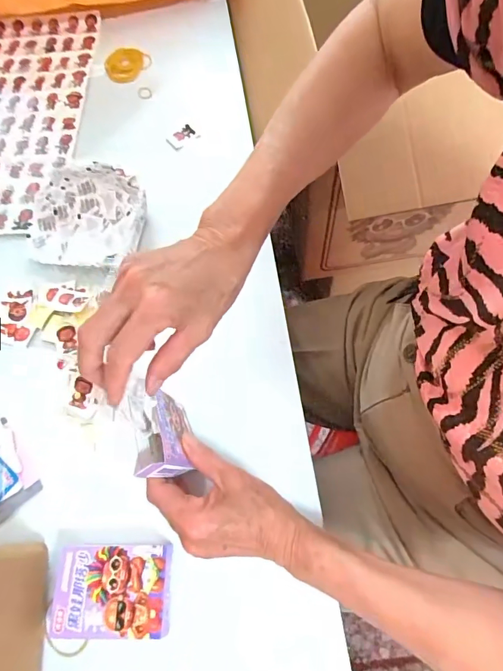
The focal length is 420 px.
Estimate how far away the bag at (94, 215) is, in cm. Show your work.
Edge pixels: (32, 214), (146, 214)
True size ≈ 13.0 cm
Apparent size = 146 - 32 = 114 px
Distance from the camera = focal length × true size / apparent size = 420 × 13.0 / 114 = 47.9 cm
